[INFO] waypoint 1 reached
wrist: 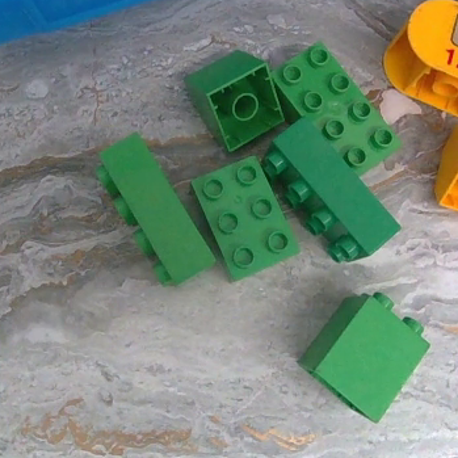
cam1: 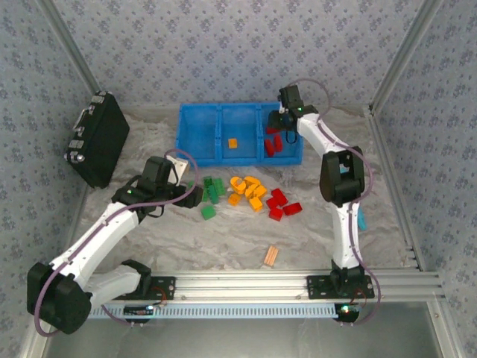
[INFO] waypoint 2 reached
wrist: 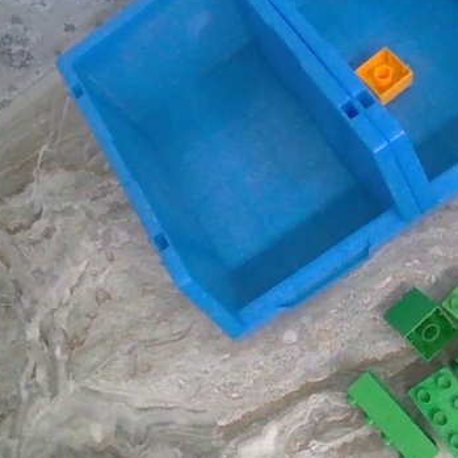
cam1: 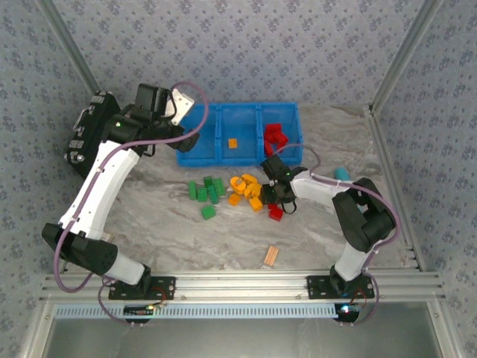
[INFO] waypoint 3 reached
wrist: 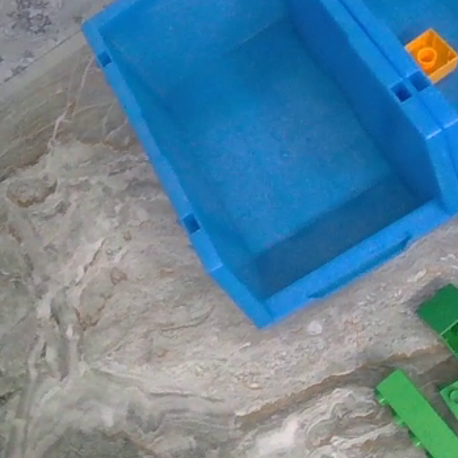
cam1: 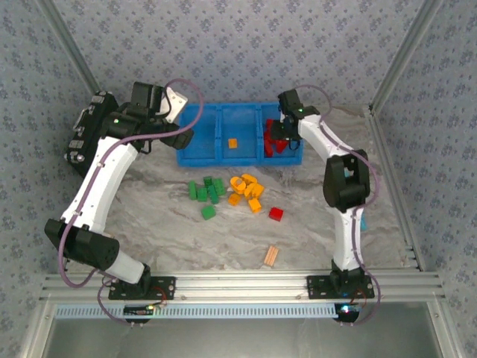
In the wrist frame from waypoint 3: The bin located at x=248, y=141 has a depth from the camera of 43 centimetres.
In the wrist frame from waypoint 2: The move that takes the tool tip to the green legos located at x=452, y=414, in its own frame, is 14 centimetres right, 20 centimetres down and 17 centimetres forward.
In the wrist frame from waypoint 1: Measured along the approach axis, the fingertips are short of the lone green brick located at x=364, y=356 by 9 centimetres.
